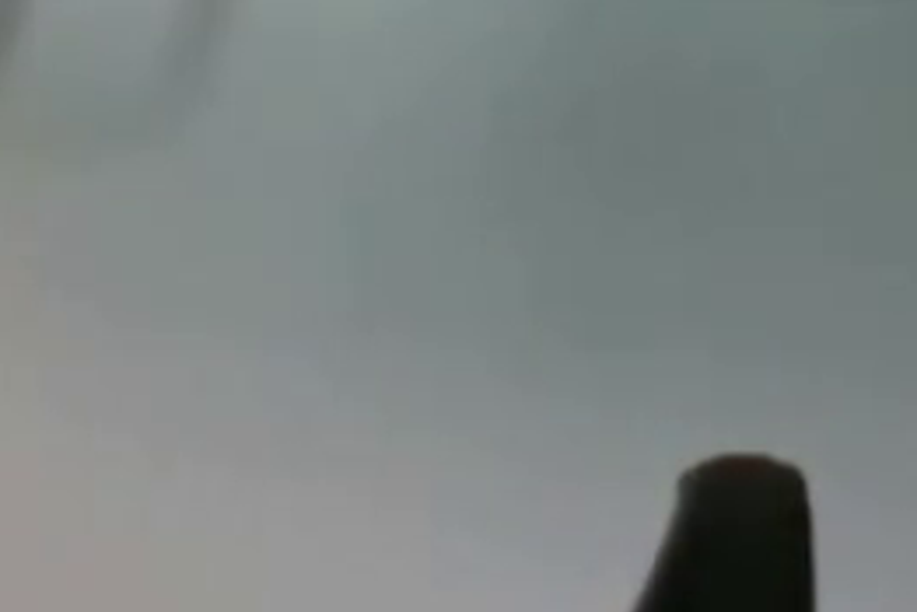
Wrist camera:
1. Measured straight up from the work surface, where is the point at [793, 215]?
about 0 millimeters
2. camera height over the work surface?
about 270 millimeters
